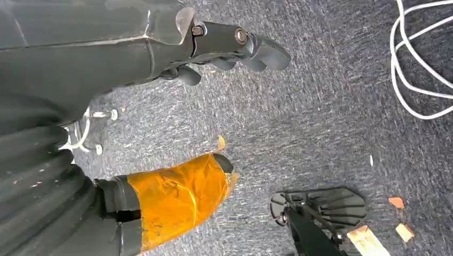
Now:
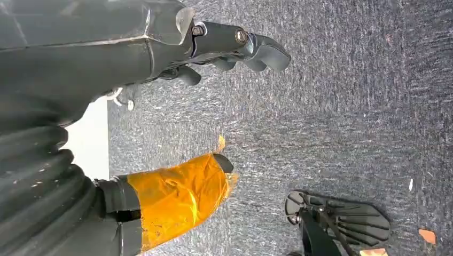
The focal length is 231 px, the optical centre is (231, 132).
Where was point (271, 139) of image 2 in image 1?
[244, 150]
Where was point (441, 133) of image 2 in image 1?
[381, 110]
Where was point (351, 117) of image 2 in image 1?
[308, 113]
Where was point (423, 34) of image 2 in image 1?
[345, 33]
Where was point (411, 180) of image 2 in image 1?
[370, 156]
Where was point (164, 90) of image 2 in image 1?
[132, 127]
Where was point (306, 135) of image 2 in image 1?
[274, 138]
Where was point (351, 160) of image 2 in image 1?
[318, 152]
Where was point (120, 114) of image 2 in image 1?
[90, 160]
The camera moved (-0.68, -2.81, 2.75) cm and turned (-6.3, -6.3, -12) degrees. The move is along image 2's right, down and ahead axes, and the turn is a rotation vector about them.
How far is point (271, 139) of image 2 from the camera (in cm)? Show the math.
Match in image 1: (244, 150)
Lens distortion: small
Without the rotation = (244, 150) rotated by (6.3, 6.3, 12) degrees = (268, 130)
Disparity in y = 130 - 139 = -9 px, too small to triangulate
Depth by eye ≈ 66.8 cm
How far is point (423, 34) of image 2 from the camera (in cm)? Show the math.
Match in image 1: (345, 33)
Lens distortion: small
Without the rotation = (345, 33) rotated by (6.3, 6.3, 12) degrees = (409, 26)
Disparity in x = 409 - 423 = -14 px
Pixels from centre = 409 - 231 = 178 px
Depth = (focal length * move right - pixels from centre * move ahead) / disparity = (231 * (-0.68) - 178 * 2.75) / (-14) = (-157.08 - 489.5) / (-14) = -646.58 / (-14) = 46.2 cm
